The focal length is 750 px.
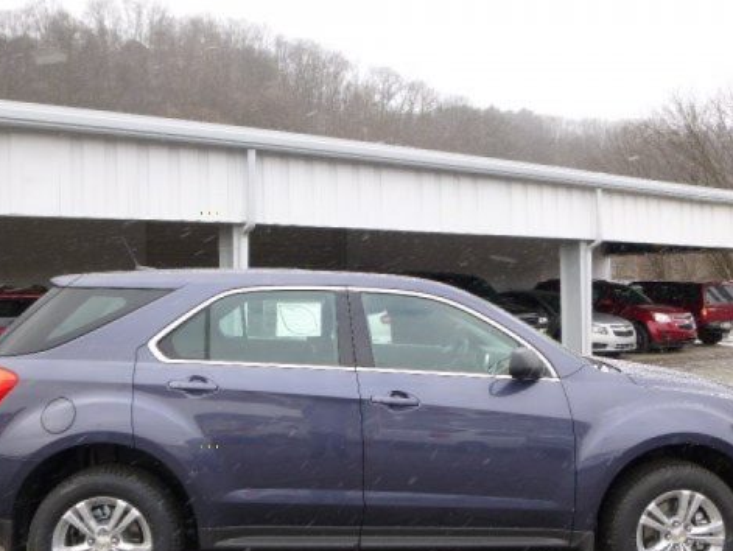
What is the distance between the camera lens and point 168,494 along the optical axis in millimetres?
3630

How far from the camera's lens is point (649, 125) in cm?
4584

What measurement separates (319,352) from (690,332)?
564 inches

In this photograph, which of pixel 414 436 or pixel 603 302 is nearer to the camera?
pixel 414 436

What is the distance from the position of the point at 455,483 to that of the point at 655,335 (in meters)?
13.4

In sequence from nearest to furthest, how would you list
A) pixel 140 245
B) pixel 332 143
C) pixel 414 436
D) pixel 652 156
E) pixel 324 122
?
pixel 414 436 → pixel 332 143 → pixel 140 245 → pixel 324 122 → pixel 652 156

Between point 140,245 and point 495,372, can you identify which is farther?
point 140,245

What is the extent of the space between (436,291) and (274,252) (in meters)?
14.2

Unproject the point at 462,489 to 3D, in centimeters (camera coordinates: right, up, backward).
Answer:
(47, -104, -361)

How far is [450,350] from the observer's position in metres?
3.84

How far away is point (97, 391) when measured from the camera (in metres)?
3.57

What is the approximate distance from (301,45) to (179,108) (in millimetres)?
6676

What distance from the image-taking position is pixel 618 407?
12.3ft

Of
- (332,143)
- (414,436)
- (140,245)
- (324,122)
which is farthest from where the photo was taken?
(324,122)

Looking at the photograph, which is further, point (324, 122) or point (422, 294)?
point (324, 122)

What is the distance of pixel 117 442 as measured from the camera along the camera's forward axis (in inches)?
139

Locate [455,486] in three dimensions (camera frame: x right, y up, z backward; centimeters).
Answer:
(43, -102, -361)

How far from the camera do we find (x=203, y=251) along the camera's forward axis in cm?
1708

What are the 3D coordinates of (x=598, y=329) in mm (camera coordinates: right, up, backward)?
(4696, -1086, -14993)

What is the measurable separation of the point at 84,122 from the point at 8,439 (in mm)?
5377

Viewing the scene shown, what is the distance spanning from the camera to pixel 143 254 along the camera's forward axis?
15.8 metres

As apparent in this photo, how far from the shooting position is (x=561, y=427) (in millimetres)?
3671

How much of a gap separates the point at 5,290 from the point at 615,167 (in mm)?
41710
